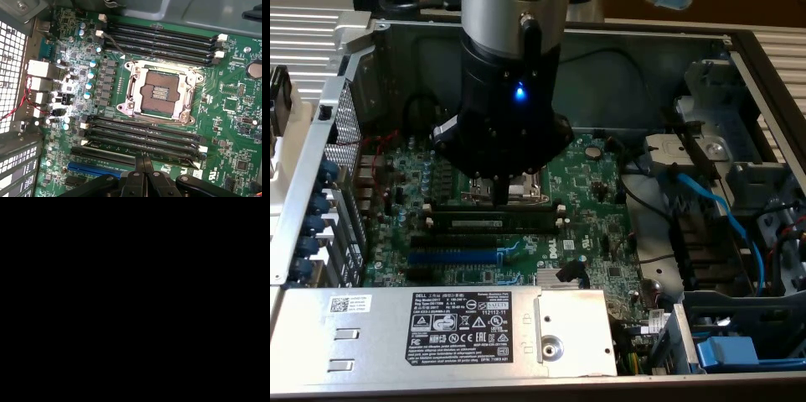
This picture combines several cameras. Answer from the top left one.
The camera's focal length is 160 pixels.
Query: Which is the closer of the two, the board near (233, 102) or point (18, 23)?
Result: Point (18, 23)
Query: For this image, is the socket near (160, 91) less than 10 cm away from the camera? (yes/no)
Result: No
Query: Guess how far point (250, 9) is from the lens. Roughly is fine.
Result: 16 cm
Query: Calculate the distance from the socket near (160, 91) to the board near (233, 102). Roughly is fine.
Result: 9 cm
